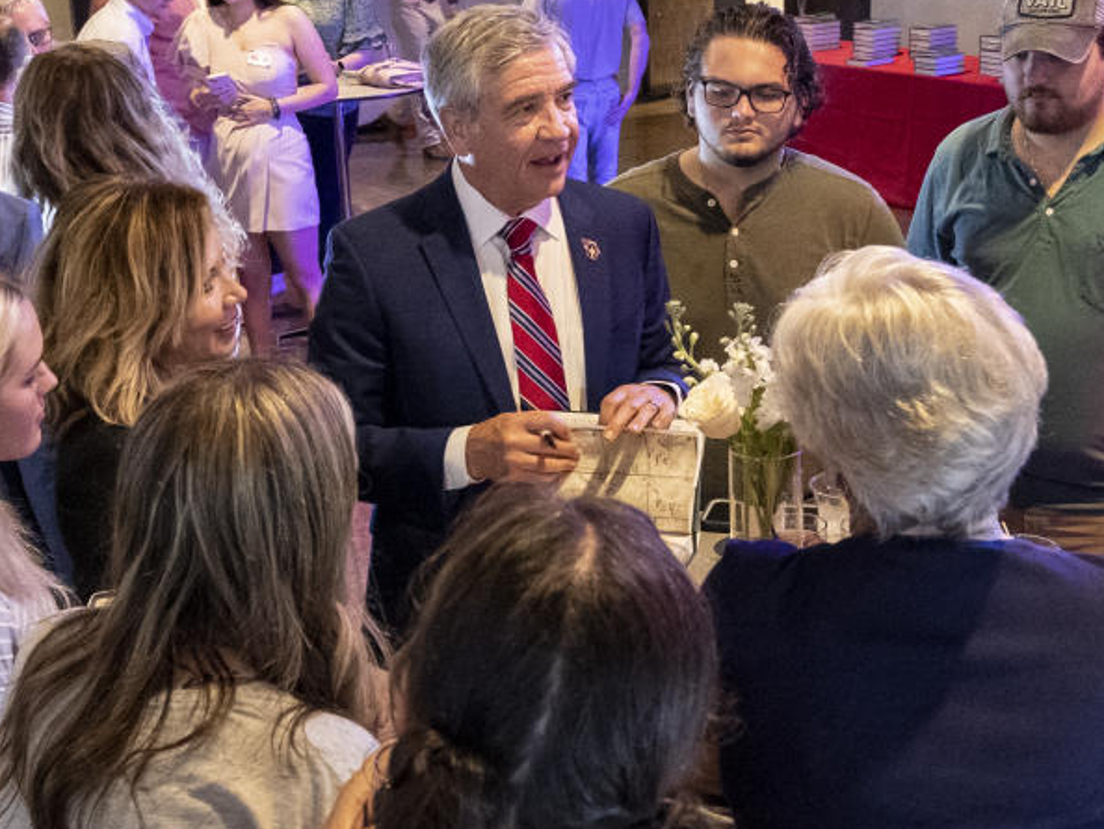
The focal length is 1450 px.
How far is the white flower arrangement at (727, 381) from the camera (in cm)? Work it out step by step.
Edge pixels: (734, 304), (770, 457)
True size ≈ 22.0 cm
Apparent size = √((770 − 734)² + (457 − 304)²) = 157 px
Distance = focal length × true size ÷ apparent size = 1450 × 22.0 ÷ 157 = 203.2 cm
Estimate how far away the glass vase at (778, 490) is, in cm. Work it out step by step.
Edge pixels: (797, 450), (797, 545)
True size ≈ 13.8 cm
Apparent size = 545 − 450 = 95 px
Distance = focal length × true size ÷ apparent size = 1450 × 13.8 ÷ 95 = 210.6 cm
